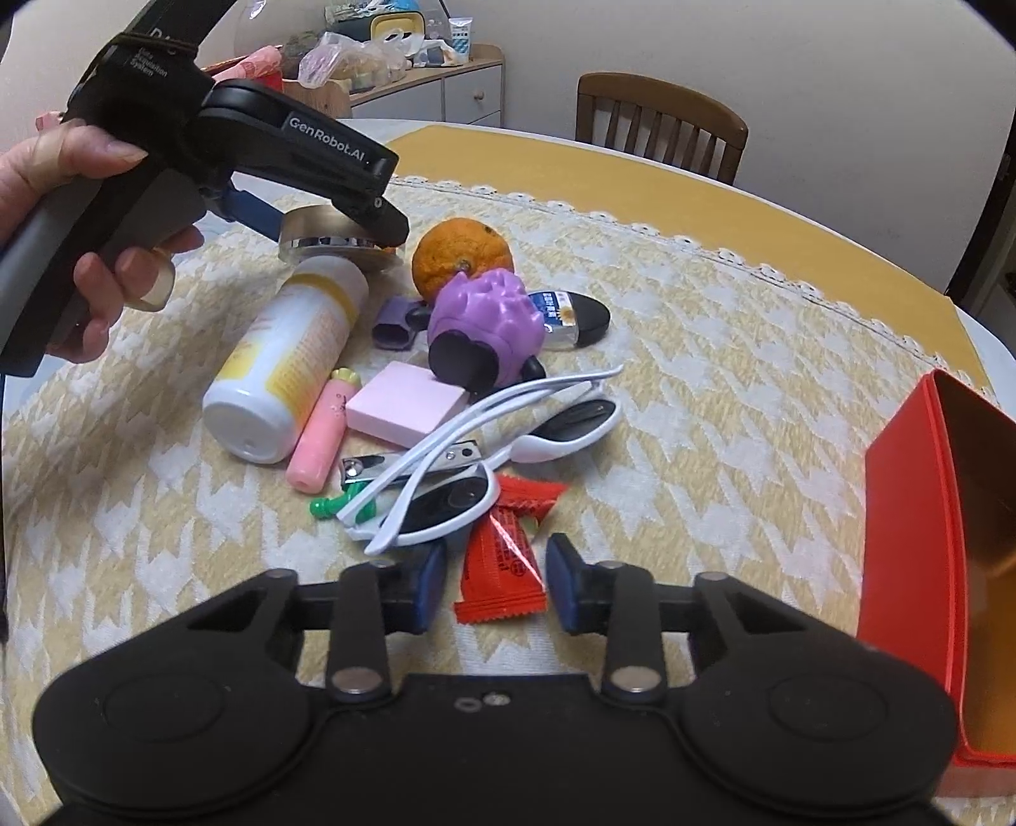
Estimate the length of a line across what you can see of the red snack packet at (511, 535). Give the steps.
Actual span ≈ 4.8 cm
Opposite edges: (498, 619), (521, 479)
Apparent span = sqrt((521 - 498)^2 + (619 - 479)^2) = 142 px
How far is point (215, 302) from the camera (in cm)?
27.4
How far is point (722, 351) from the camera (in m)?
0.246
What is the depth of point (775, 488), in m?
0.189
